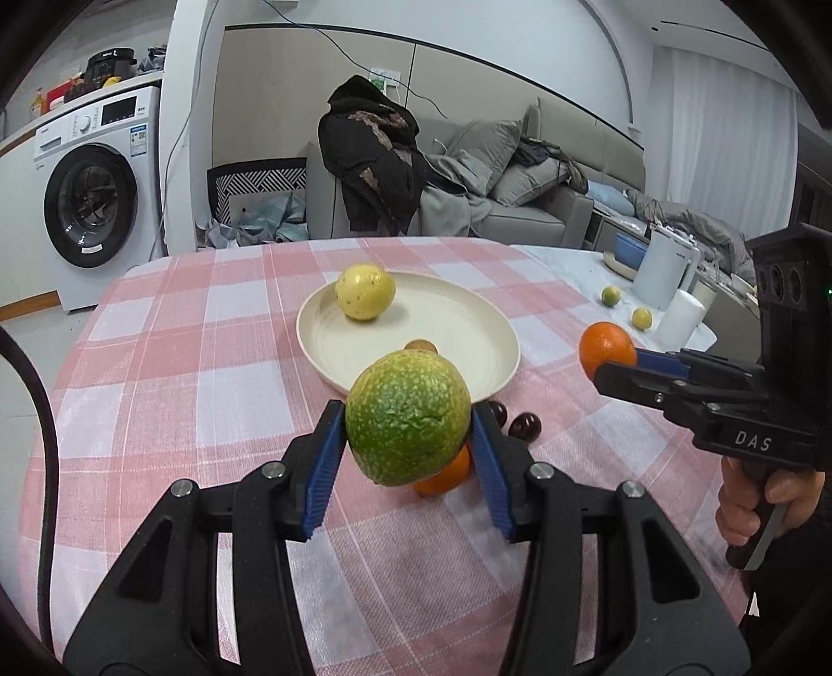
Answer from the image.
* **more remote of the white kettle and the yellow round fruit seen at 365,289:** the white kettle
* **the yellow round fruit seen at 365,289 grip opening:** 5.4 centimetres
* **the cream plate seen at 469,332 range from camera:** 32.3 centimetres
